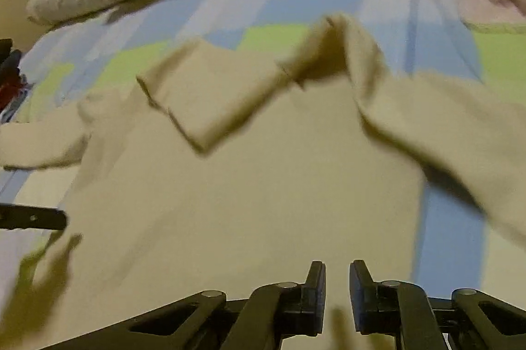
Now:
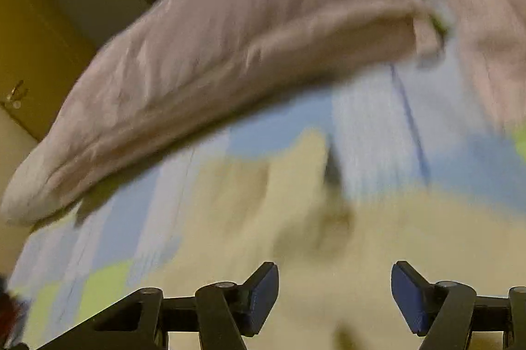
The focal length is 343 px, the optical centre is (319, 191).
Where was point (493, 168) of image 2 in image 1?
[455, 37]
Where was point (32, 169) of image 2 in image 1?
out of view
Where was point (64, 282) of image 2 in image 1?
[86, 62]
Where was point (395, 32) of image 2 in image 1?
out of view
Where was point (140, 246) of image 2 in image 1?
[183, 33]
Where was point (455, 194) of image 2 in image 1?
[427, 40]
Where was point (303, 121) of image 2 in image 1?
out of view
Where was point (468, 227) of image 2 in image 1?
[429, 55]
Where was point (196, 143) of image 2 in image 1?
out of view
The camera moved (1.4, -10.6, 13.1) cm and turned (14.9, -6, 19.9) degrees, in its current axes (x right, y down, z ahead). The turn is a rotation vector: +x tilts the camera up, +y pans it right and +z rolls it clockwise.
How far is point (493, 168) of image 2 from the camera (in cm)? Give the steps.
In image 1: (455, 37)
Lens distortion: too large to triangulate
Depth ~ 19.4 cm
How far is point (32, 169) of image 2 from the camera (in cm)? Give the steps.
In image 1: out of view, so can't triangulate
Depth ~ 65.8 cm
